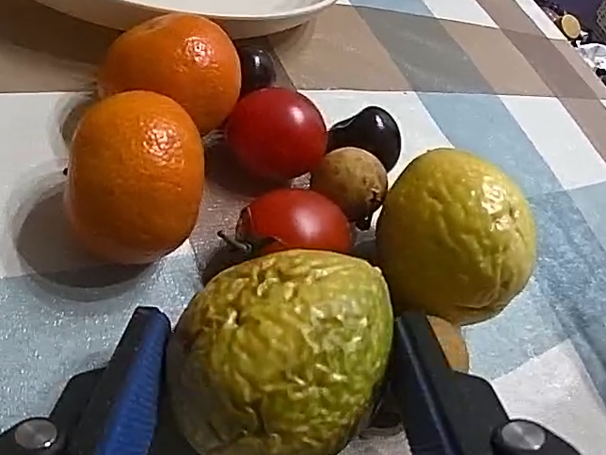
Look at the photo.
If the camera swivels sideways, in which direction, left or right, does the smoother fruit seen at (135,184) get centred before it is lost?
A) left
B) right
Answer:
A) left
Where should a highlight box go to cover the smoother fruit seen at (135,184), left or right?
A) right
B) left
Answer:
B) left
